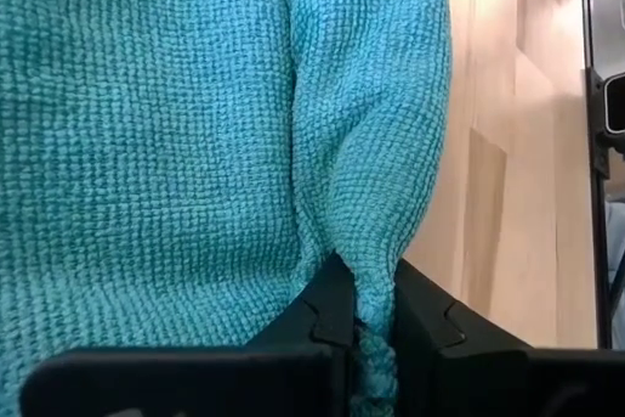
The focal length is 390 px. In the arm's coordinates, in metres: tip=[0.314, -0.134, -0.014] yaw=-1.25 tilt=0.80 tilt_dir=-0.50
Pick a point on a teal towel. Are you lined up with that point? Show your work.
Teal towel: pixel (371, 298)
Spot straight below the gripper: (330, 270)
Offset right in the picture ≈ -0.017 m (measured parallel to the ground, though from here the point appears right of the landing spot)
Offset up in the picture ≈ -0.006 m
Picture right, in the arm's axes = (cos(yaw), sin(yaw)) = (cos(-1.25), sin(-1.25)) = (0.315, -0.949)
Picture up, in the arm's axes = (-sin(yaw), cos(yaw)) = (0.949, 0.315)
Move = offset right · picture right + offset up · picture up = -0.017 · (0.315, -0.949) + (-0.006) · (0.949, 0.315) = (-0.011, 0.014) m
New position = tip + move = (0.314, -0.134) + (-0.011, 0.014) = (0.303, -0.120) m
Length of the move = √((-0.011)² + 0.014²) = 0.018 m
Lined up (within 0.02 m)? 0.018 < 0.02, so yes
